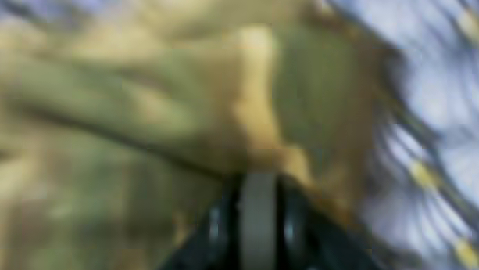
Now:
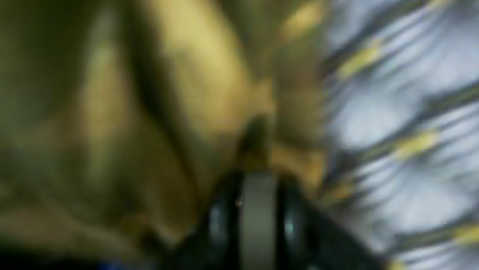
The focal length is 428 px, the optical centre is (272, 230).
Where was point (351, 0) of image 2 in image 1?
hidden
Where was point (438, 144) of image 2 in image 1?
out of view
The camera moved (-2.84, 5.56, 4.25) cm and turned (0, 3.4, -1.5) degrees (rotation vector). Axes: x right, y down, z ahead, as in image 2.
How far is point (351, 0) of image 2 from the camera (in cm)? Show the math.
Match in image 1: hidden, so can't triangulate
Depth ≈ 10.9 cm
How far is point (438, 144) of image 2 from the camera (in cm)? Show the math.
Match in image 1: out of view, so can't triangulate
Depth ≈ 10.9 cm
